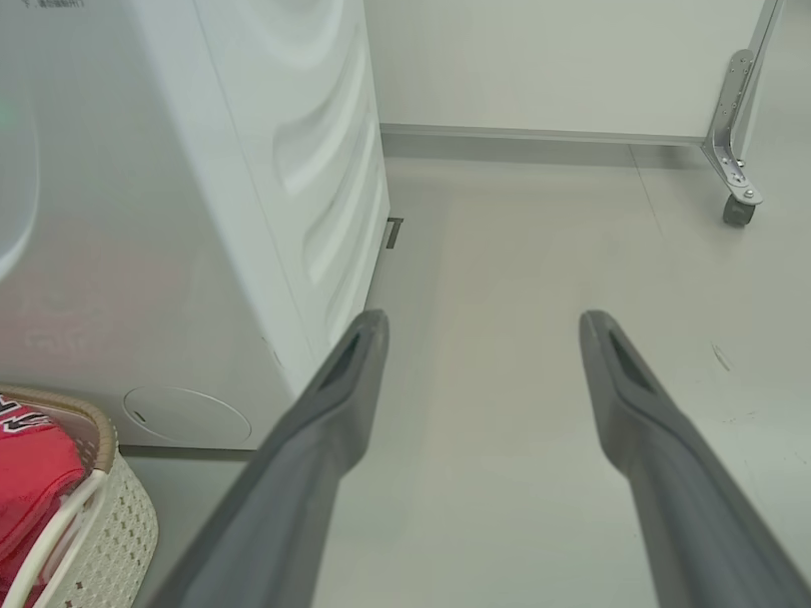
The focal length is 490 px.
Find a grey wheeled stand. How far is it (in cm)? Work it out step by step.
Location: (737, 214)
Edge pixels: (727, 73), (734, 225)
Size in pixels = √((734 - 727)² + (225 - 73)²) = 152 px
Physical size ≈ 25.6 cm
Depth = focal length × physical size / size in pixels = 490 × 25.6 / 152 = 82.5 cm
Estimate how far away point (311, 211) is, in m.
0.458
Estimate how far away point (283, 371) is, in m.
0.403
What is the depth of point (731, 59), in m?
0.781
